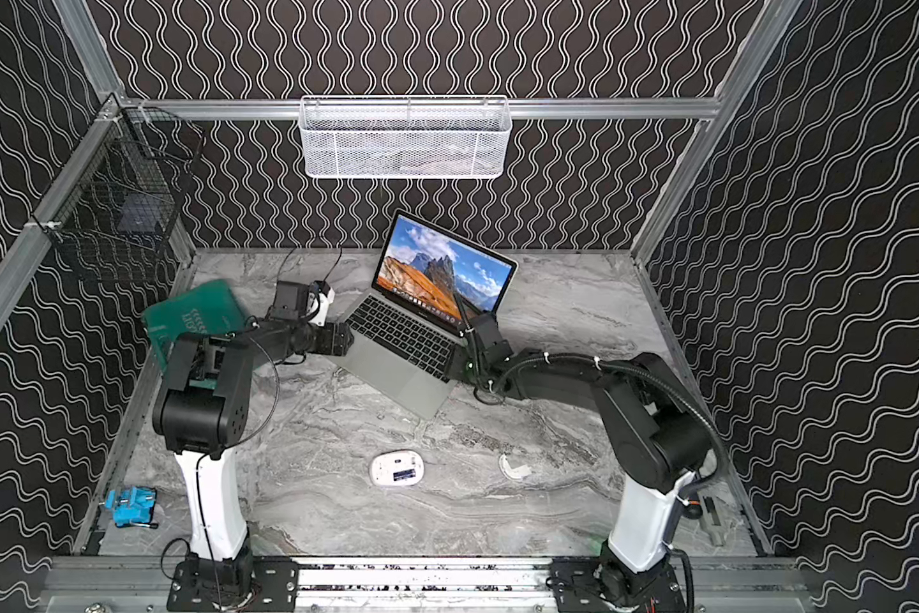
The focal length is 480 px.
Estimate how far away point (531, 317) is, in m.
1.106
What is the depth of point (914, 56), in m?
0.600
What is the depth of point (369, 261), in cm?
120.4
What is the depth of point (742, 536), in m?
0.811
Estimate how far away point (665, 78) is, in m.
0.927
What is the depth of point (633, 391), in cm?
56.8
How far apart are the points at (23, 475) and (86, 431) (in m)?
0.160
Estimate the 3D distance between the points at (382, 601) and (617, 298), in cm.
83.4
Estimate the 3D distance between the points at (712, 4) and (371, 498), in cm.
104.9
